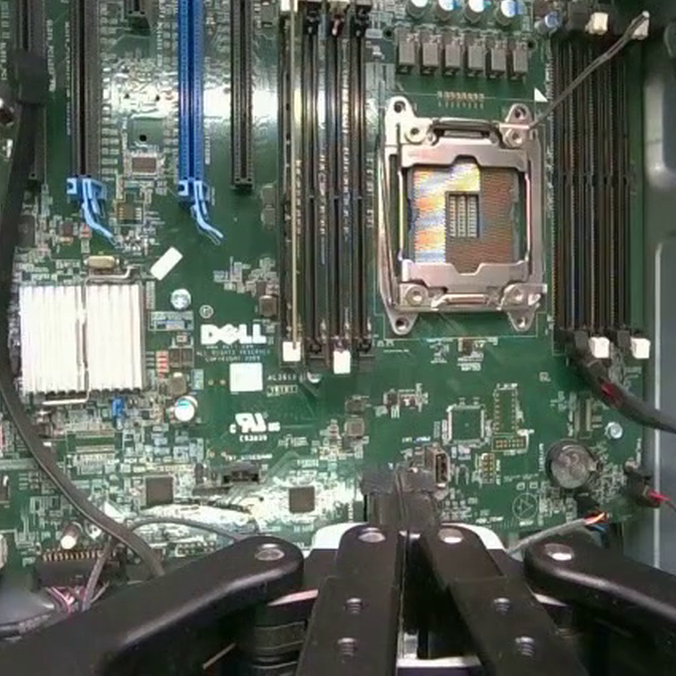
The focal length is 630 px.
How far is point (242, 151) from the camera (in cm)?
25.9
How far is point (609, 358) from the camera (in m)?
0.29
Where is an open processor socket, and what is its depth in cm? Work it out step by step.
Location: (462, 217)
Opposite edges: (461, 120), (461, 310)
Size in pixels = 310 - 120 = 190 px
Real size: about 8.4 cm
Depth = focal length * real size / size in pixels = 630 * 8.4 / 190 = 27.9 cm
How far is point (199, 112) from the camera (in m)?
0.25
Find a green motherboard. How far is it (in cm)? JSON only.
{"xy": [258, 388], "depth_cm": 26.4}
